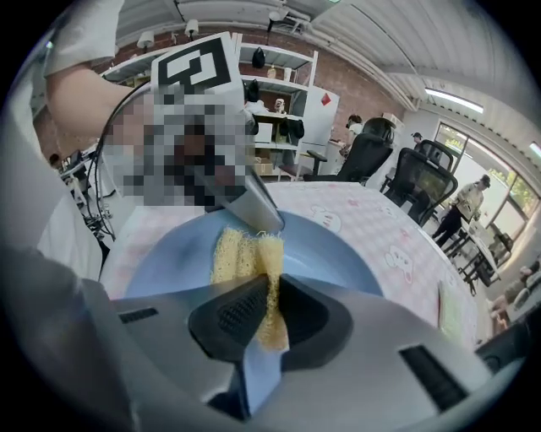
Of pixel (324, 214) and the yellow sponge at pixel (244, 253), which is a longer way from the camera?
pixel (324, 214)
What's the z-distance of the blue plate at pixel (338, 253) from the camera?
12.5 centimeters
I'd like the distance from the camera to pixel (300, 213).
25.4 centimeters
